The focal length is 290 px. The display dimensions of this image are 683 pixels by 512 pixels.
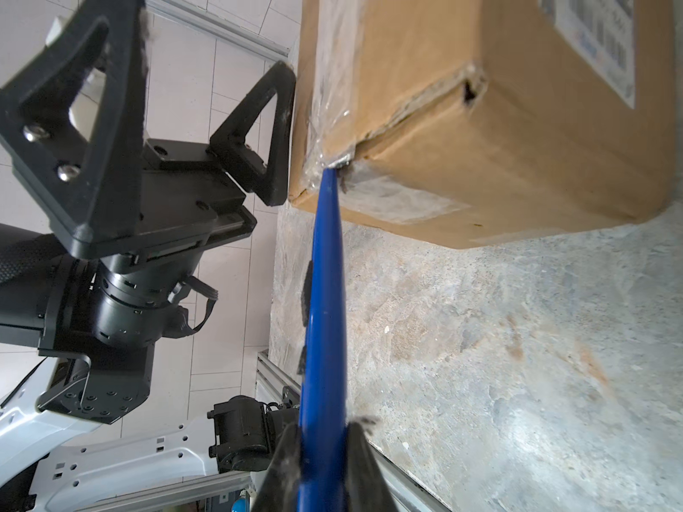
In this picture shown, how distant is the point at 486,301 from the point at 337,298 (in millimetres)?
192

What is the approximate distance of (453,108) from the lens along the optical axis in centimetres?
7.3

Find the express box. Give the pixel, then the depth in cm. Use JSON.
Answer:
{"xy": [499, 146], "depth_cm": 8.5}

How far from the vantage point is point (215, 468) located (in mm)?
337

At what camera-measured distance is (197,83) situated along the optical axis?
689mm

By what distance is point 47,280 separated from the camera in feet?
0.530

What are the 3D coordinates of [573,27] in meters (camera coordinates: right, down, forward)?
(0.065, -0.060, 0.092)

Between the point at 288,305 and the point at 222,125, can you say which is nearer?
the point at 222,125

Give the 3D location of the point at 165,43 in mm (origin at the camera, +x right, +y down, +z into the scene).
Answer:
(-404, -453, 657)

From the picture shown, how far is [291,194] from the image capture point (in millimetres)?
180

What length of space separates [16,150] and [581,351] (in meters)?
0.294

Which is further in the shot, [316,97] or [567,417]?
[567,417]

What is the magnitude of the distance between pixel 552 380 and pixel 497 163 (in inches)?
6.70

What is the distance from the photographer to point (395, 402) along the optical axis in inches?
12.14

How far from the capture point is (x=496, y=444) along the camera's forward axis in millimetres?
218

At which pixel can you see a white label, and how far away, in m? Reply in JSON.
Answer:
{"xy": [592, 44], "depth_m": 0.098}

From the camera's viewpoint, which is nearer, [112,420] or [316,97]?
[316,97]

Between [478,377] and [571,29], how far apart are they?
21.5 cm

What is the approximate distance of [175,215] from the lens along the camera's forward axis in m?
0.142
